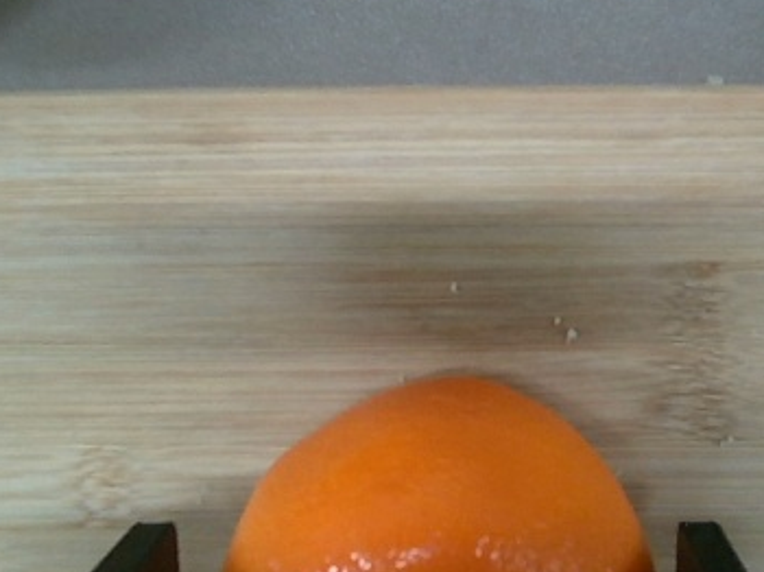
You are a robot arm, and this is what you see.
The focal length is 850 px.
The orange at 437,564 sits 0.13 m from the camera.
